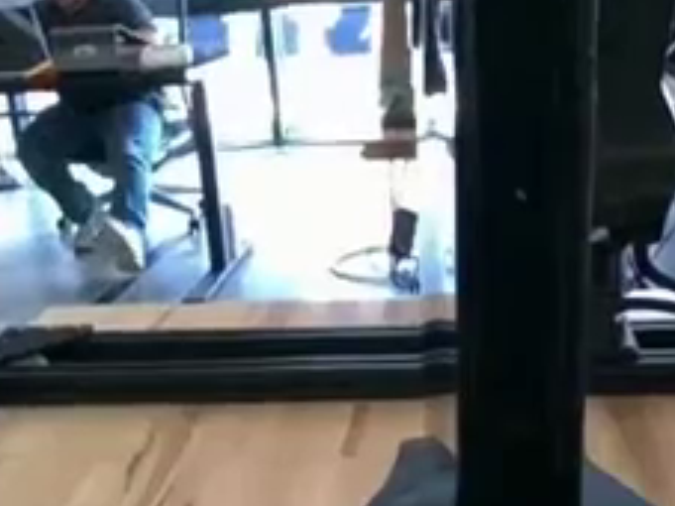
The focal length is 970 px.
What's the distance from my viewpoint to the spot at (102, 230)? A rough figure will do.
11 feet.
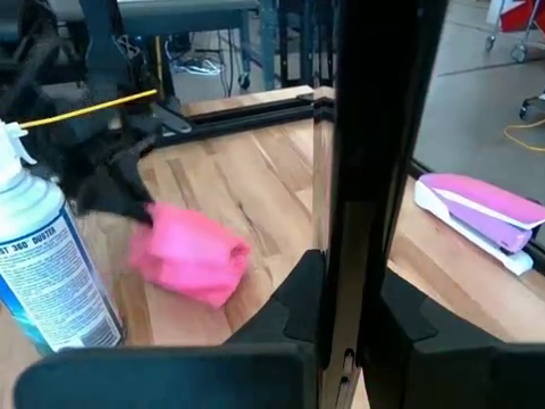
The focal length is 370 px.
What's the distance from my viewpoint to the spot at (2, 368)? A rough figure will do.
1 foot.
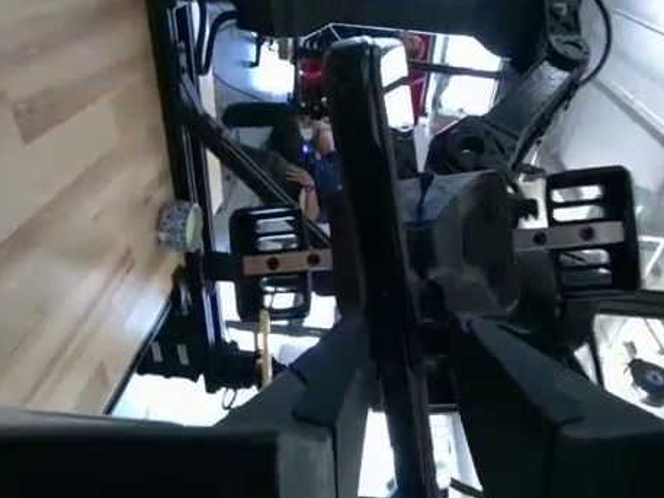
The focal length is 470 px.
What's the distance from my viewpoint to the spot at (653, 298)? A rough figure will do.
2 feet.
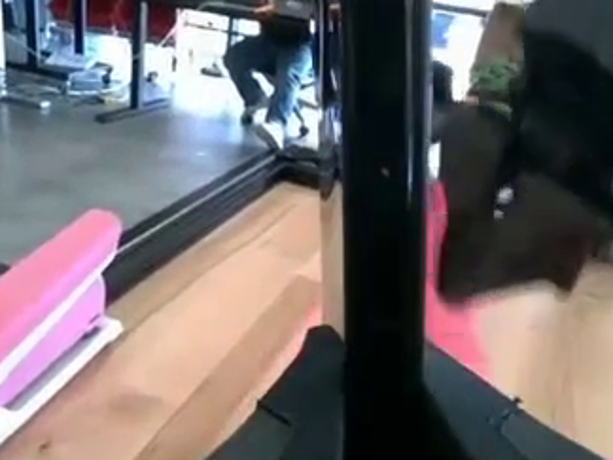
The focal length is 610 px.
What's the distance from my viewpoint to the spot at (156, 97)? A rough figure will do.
14 feet.
